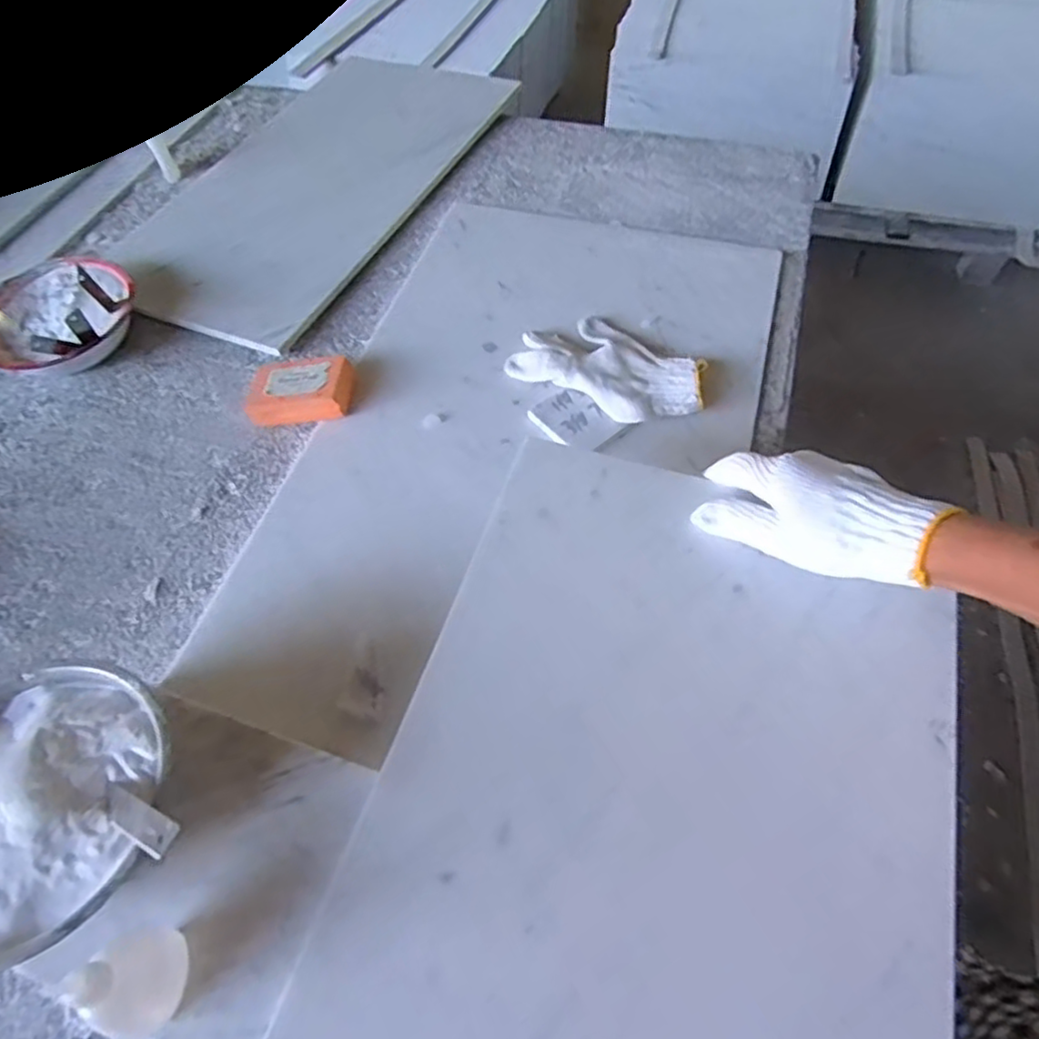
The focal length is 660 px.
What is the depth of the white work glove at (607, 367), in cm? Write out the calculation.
Opposite edges: (522, 335), (703, 408)
Real size ≈ 18.9 cm
Size in the image = √((703 - 522)² + (408 - 335)²) = 195 px
Distance = focal length × real size / size in the image = 660 × 18.9 / 195 = 64.0 cm
